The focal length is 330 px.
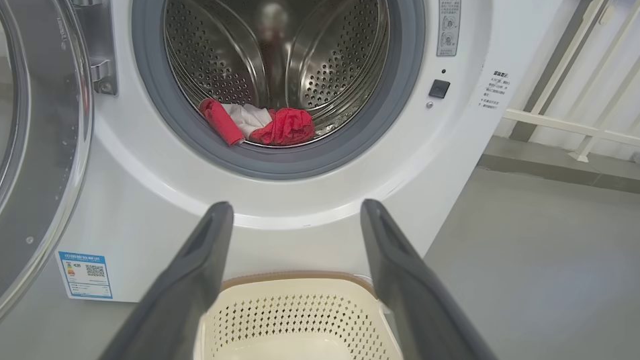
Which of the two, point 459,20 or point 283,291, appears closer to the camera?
point 459,20

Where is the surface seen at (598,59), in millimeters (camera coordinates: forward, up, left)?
(1336, 480, -1104)

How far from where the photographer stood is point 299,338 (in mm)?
579

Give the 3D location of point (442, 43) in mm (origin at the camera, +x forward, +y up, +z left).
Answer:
(393, 160, -144)

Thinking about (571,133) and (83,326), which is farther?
(571,133)

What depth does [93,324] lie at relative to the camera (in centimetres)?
47.8

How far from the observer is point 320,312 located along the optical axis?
0.59 metres

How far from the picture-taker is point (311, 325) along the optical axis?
1.960ft

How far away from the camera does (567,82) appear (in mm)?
1392

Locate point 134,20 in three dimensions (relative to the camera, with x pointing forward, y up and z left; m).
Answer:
(0.306, 0.158, 0.183)

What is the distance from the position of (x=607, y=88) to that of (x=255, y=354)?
5.574 ft

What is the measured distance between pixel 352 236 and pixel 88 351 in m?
0.43

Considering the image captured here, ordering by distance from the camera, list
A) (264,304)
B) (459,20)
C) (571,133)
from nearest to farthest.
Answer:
(459,20) → (264,304) → (571,133)

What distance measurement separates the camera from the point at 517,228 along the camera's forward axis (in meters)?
1.17

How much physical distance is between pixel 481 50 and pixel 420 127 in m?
0.11

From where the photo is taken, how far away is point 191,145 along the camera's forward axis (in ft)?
1.32

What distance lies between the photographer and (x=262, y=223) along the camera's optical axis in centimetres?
50.2

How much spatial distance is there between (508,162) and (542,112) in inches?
10.32

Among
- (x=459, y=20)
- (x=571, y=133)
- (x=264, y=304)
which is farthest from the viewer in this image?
(x=571, y=133)

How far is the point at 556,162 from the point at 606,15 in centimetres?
59.6

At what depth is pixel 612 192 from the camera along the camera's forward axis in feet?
5.08

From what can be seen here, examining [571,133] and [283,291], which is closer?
[283,291]

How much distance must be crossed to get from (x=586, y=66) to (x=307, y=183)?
1459mm
